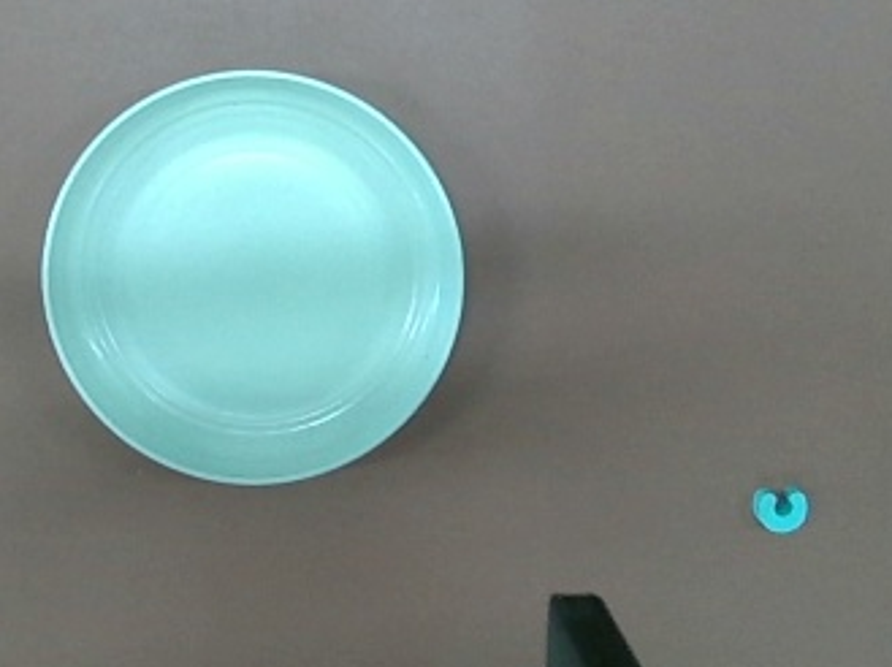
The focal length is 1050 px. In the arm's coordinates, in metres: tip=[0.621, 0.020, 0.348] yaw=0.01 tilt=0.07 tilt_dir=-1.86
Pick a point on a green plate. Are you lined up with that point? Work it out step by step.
Green plate: at (253, 277)
Spot straight below the gripper: (300, 237)
Error right in the image ≈ -0.024 m
Error up in the image ≈ -0.020 m
Image right, in the arm's axes = (cos(yaw), sin(yaw)) = (cos(0.01), sin(0.01)) = (1.000, 0.010)
Image up, in the arm's axes = (-sin(yaw), cos(yaw)) = (-0.010, 1.000)
Move = error right × image right + error up × image up = -0.024 × (1.000, 0.010) + (-0.020) × (-0.010, 1.000) = (-0.024, -0.020) m
Target = tip + move = (0.621, 0.020) + (-0.024, -0.020) = (0.597, 0.000) m
Length of the move = √((-0.024)² + (-0.020)²) = 0.031 m
Lined up (within 0.02 m)? 0.031 ≥ 0.02, so no
